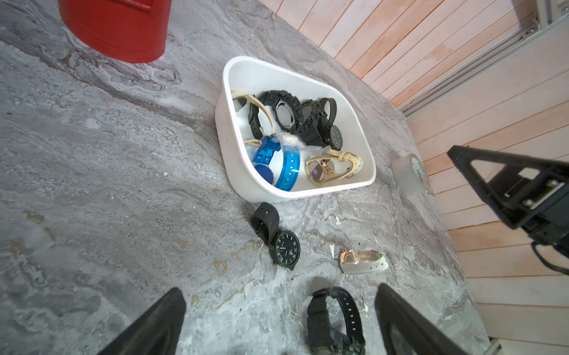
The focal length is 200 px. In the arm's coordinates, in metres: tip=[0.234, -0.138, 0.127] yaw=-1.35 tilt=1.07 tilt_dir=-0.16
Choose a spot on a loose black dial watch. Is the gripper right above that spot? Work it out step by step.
Loose black dial watch: pixel (286, 248)
Spot straight below the gripper: (207, 294)
Offset right in the picture ≈ 0.083 m
Offset up in the picture ≈ 0.045 m
Picture right, in the arm's axes = (cos(yaw), sin(yaw)) = (cos(-1.35), sin(-1.35)) = (0.219, -0.976)
Picture up, in the arm's axes = (-sin(yaw), cos(yaw)) = (0.976, 0.219)
Move = offset right · picture right + offset up · picture up = 0.083 · (0.219, -0.976) + 0.045 · (0.976, 0.219) = (0.062, -0.071) m
Goal = tip + move = (0.234, -0.138) + (0.062, -0.071) = (0.296, -0.209) m
Length of the move = √(0.062² + (-0.071)²) = 0.094 m
Lined up (within 0.02 m)? 0.094 ≥ 0.02, so no
